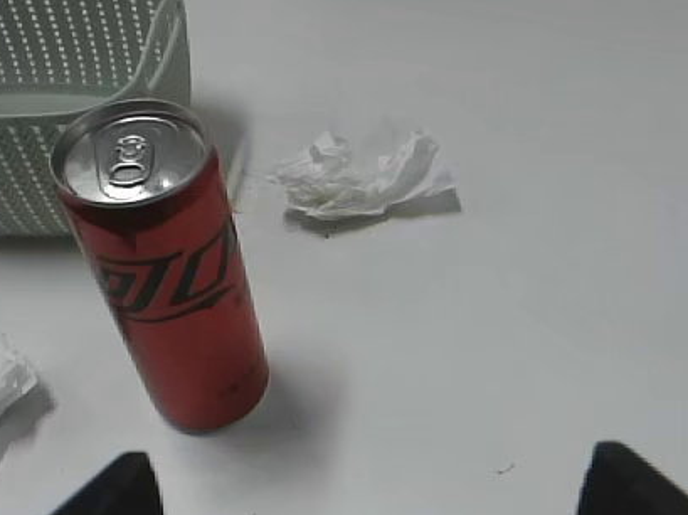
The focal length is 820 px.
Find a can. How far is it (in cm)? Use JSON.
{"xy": [140, 189], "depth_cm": 27.8}
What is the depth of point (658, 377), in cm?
39.5
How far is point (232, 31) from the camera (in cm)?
58.7
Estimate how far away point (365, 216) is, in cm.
46.9
